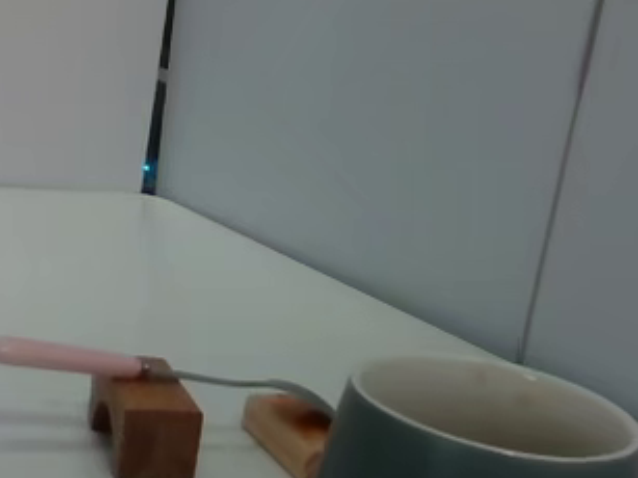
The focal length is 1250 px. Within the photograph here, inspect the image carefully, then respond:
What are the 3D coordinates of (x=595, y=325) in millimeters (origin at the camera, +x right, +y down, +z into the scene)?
(143, 45, 660)

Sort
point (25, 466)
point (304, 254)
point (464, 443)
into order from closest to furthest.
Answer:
1. point (464, 443)
2. point (25, 466)
3. point (304, 254)

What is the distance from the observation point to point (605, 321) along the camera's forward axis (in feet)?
2.148

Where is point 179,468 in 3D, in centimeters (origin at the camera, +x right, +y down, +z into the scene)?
(-5.0, 8.3, 45.0)

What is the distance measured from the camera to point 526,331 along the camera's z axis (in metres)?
0.697

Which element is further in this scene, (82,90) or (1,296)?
(82,90)

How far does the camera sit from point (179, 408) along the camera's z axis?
447 mm

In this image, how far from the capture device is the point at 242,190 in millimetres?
907

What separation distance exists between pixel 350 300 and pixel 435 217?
74mm

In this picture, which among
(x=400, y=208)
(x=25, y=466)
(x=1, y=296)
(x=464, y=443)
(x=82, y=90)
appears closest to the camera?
(x=464, y=443)

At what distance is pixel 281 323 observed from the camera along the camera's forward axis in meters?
0.692

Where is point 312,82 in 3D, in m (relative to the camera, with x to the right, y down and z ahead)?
(-0.004, -0.103, 0.843)

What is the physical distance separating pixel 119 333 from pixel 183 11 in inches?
15.87

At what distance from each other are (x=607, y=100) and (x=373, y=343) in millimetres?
175

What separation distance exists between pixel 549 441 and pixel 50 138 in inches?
25.46

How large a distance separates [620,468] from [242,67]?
24.89 inches

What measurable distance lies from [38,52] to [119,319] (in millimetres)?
329

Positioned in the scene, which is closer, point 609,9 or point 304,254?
point 609,9

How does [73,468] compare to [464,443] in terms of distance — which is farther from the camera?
[73,468]

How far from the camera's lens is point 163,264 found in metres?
0.778

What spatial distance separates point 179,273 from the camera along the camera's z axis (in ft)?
2.501

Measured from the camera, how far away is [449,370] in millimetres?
366

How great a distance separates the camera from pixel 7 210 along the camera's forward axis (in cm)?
84.4
